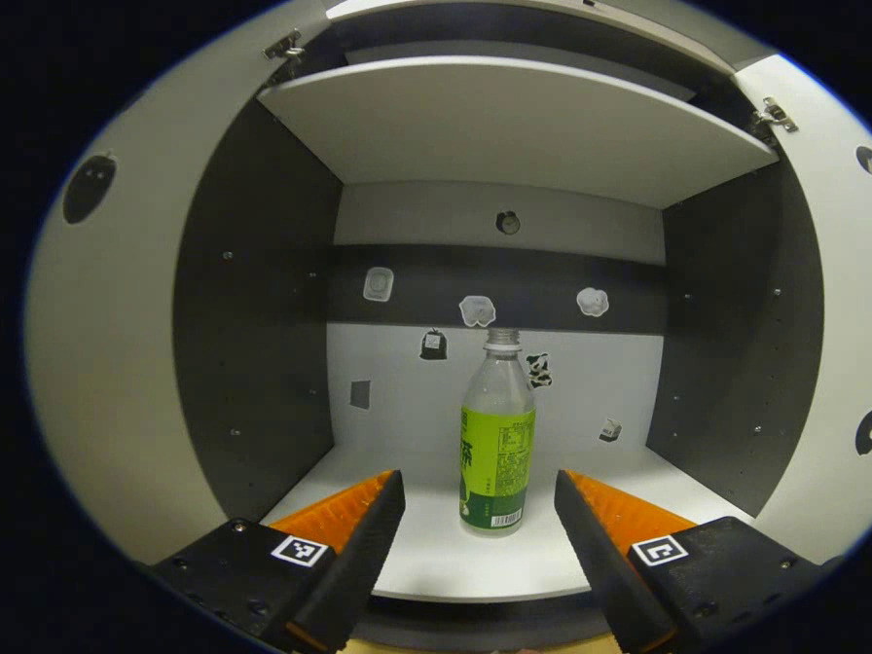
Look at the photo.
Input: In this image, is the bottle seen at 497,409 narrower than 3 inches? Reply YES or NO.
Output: YES
